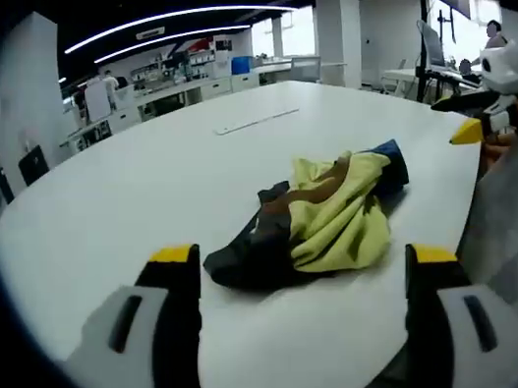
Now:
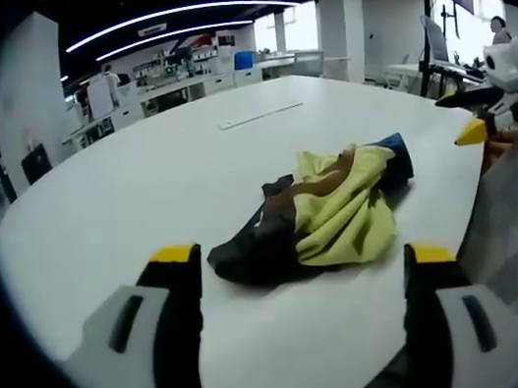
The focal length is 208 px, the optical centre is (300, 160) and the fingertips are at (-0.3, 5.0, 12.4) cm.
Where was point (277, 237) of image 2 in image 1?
[273, 243]
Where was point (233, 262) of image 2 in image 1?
[229, 268]
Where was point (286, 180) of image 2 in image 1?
[282, 186]
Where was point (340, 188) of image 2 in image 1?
[335, 195]
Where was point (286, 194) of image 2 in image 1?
[281, 200]
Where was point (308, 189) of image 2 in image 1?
[303, 196]
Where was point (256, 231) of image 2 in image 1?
[252, 237]
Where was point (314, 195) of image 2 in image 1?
[309, 203]
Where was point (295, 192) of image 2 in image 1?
[290, 199]
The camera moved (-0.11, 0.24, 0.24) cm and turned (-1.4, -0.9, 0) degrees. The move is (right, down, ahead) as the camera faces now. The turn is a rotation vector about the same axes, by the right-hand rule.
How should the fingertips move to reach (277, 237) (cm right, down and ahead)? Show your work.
Same point in image 1: (273, 243)
Lens distortion: small
Without the rotation = (273, 243) rotated by (1.4, 0.9, 0) degrees = (277, 237)
Disparity in x = 277 - 277 = 0 px, too small to triangulate
Estimated depth ≈ 17.4 cm
Right of the camera ≈ -2.0 cm
Down from the camera ≈ 6.8 cm
Offset = (right, down, depth) - fingertips = (-2.0, 6.8, 17.4) - (-0.3, 5.0, 12.4) = (-1.7, 1.8, 5.0) cm
Would closing now pinch that exact spot? no
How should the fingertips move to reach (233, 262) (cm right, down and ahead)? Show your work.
Same point in image 1: (229, 268)
Lens distortion: too large to triangulate
Estimated depth ≈ 17.0 cm
Right of the camera ≈ -6.2 cm
Down from the camera ≈ 9.6 cm
Offset = (right, down, depth) - fingertips = (-6.2, 9.6, 17.0) - (-0.3, 5.0, 12.4) = (-5.9, 4.6, 4.6) cm
Would closing now pinch that exact spot? no
